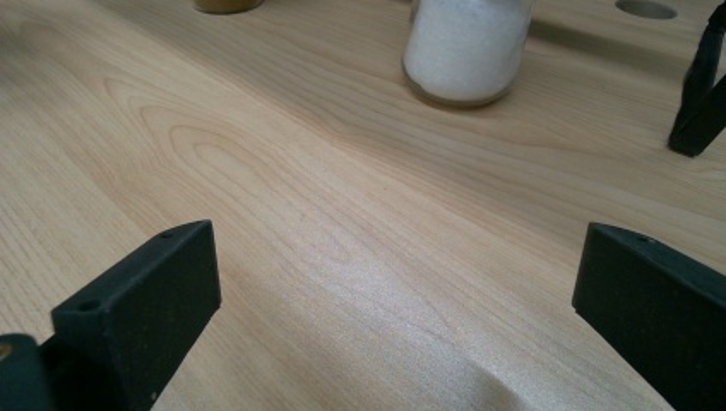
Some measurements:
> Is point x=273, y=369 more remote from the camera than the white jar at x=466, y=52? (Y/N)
N
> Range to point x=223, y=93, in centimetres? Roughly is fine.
18
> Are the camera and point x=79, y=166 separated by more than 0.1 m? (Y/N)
Y
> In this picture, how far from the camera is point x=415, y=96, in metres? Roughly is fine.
0.19
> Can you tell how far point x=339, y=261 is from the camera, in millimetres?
119
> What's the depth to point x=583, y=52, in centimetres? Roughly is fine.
24
